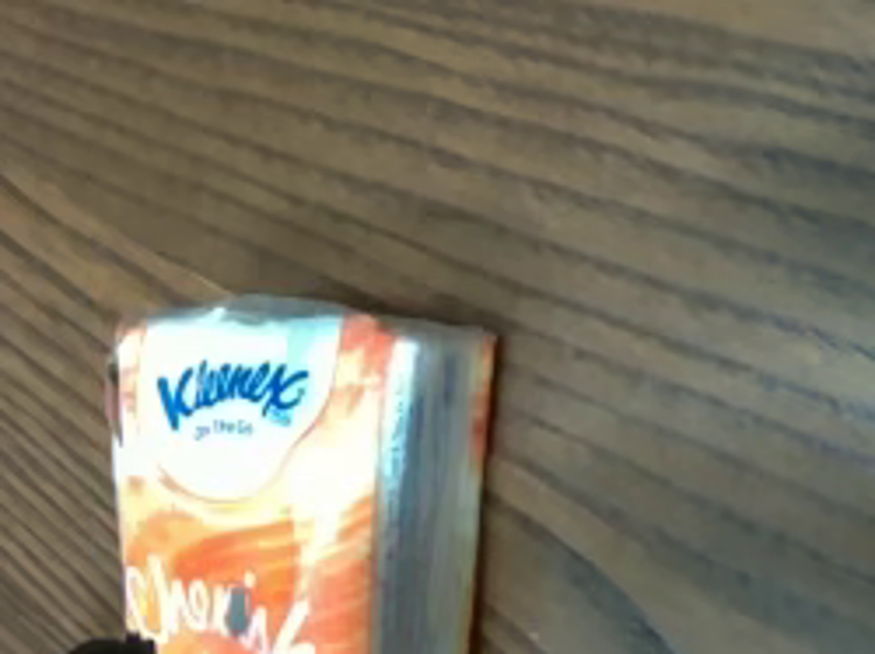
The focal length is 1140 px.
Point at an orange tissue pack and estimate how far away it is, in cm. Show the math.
Location: (302, 410)
Edges: (123, 575), (472, 601)
Span in the image = √((472 - 123)² + (601 - 575)²) = 350 px
Physical span ≈ 5.1 cm
Depth = focal length × physical span / span in the image = 1140 × 5.1 / 350 = 16.6 cm
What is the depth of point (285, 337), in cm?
15.7
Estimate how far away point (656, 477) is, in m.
0.159
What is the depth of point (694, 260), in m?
0.157
